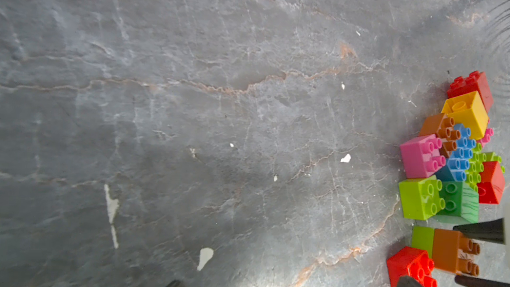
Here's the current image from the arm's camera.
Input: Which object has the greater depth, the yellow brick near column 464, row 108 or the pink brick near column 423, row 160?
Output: the yellow brick
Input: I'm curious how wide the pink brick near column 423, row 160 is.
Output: ~36 mm
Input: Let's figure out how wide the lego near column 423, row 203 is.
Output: ~33 mm
